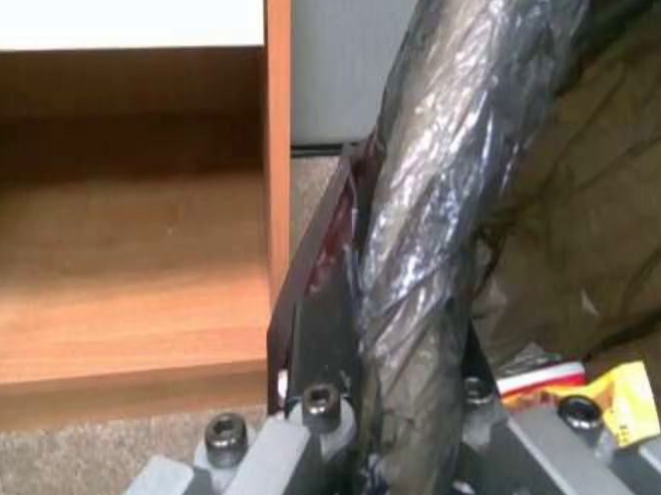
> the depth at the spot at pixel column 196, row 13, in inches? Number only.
8.2
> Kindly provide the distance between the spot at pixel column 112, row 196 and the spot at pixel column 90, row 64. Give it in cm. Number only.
13.5
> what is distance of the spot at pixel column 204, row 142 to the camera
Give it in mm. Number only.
588
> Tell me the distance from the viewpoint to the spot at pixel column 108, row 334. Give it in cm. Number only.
42.4
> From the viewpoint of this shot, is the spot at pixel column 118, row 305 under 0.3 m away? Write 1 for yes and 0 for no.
0
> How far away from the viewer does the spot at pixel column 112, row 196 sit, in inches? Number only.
20.5
